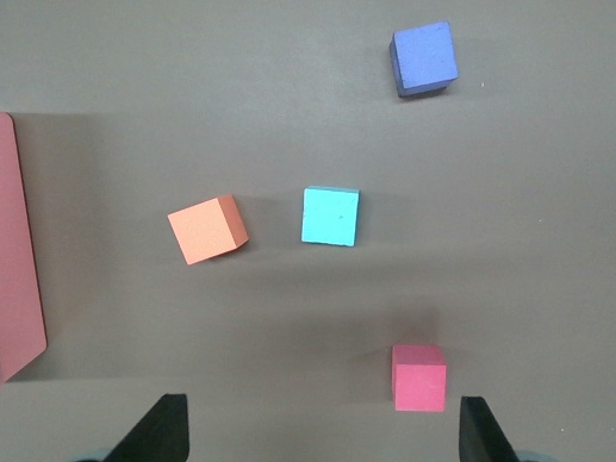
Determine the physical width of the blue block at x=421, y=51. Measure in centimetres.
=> 6.4 cm
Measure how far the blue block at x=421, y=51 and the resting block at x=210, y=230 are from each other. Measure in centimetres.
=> 29.4 cm
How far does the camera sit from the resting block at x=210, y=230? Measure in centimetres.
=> 50.6 cm
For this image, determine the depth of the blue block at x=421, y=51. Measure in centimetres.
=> 47.6 cm
